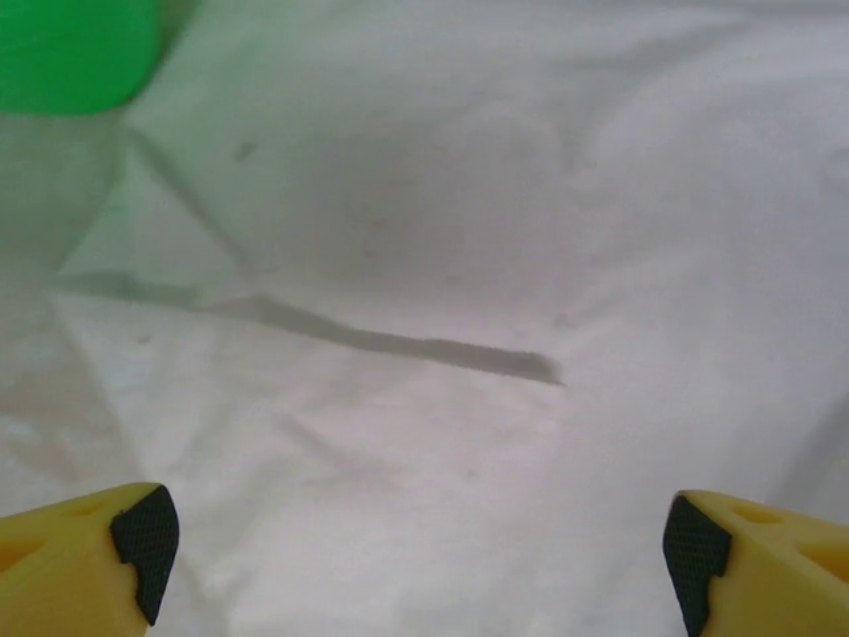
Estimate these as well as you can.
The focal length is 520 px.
Q: What's the depth of the white cloth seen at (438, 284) in this frame?
Options: 8.9 inches | 15.8 inches | 2.8 inches | 5.0 inches
A: 8.9 inches
Q: Where does the white cloth sit laterally compared with the fingertips?
A: 0.3 inches to the right
